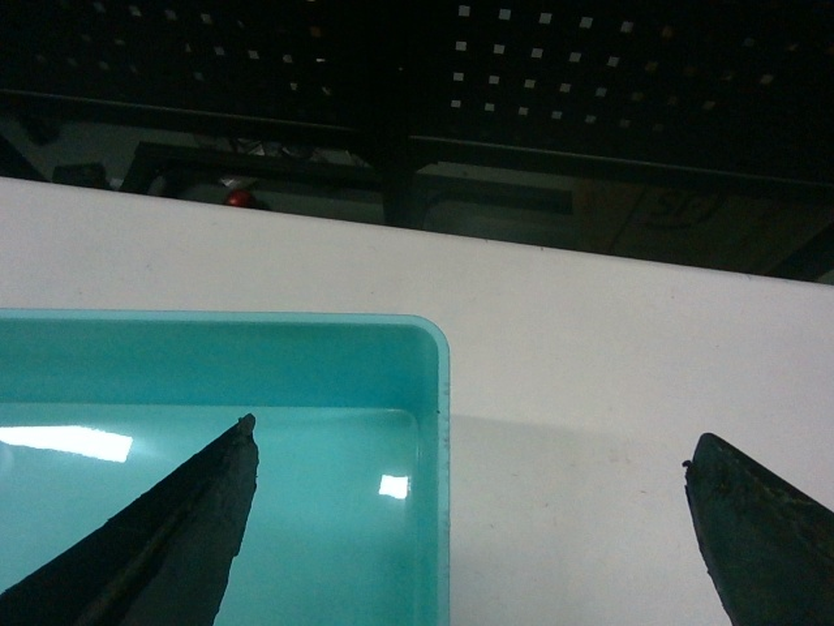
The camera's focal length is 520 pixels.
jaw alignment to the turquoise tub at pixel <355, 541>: left: 44 millimetres, down: 141 millimetres
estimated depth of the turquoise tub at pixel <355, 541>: 245 millimetres
